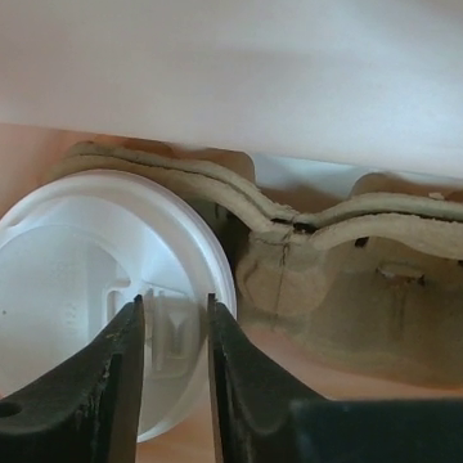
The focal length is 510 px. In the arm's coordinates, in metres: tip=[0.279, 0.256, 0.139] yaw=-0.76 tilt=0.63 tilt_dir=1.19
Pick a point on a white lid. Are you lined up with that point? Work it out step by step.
White lid: at (97, 239)
Where the gripper would land if lowered vertically: (175, 316)
Error right in the picture ≈ -0.021 m
Error up in the picture ≈ 0.024 m
Picture right, in the arm's axes = (cos(yaw), sin(yaw)) = (cos(-0.76), sin(-0.76)) = (0.725, -0.689)
Picture up, in the arm's axes = (-sin(yaw), cos(yaw)) = (0.689, 0.725)
Move = error right × picture right + error up × picture up = -0.021 × (0.725, -0.689) + 0.024 × (0.689, 0.725) = (0.001, 0.032) m
Goal = tip + move = (0.279, 0.256) + (0.001, 0.032) = (0.280, 0.288) m
Length of the move = √(0.001² + 0.032²) = 0.032 m
Lined up (within 0.02 m)? 0.032 ≥ 0.02, so no
